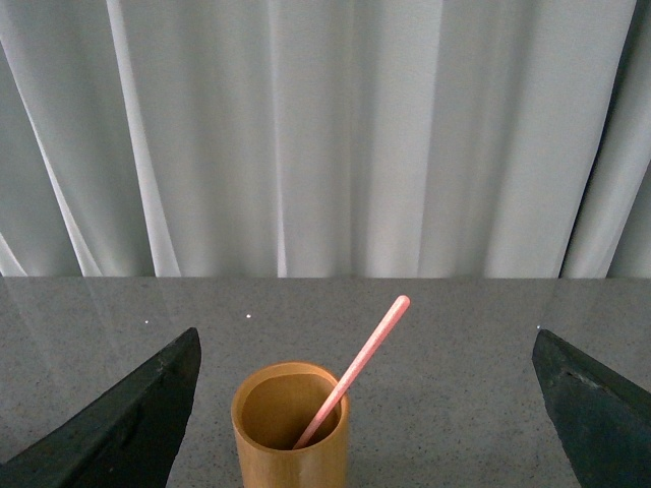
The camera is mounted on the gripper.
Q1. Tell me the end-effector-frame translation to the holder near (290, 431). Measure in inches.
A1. Left: 1.5 in; down: 8.9 in; forward: 5.4 in

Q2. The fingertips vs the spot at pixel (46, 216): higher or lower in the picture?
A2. Lower

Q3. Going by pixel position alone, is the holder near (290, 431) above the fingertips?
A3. No

